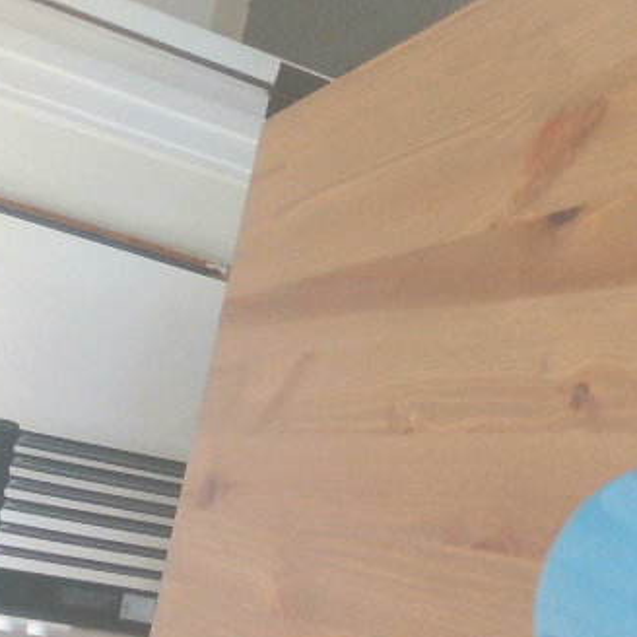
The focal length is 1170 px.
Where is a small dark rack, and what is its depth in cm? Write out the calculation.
Pixel: (138, 486)
Edges: (30, 621), (69, 441)
Apparent size = sqrt((69 - 30)^2 + (621 - 441)^2) = 184 px
Physical size: about 31.9 cm
Depth = focal length * physical size / apparent size = 1170 * 31.9 / 184 = 202.8 cm
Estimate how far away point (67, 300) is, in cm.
241.7
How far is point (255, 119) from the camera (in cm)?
193.2
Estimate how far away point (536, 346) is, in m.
0.467
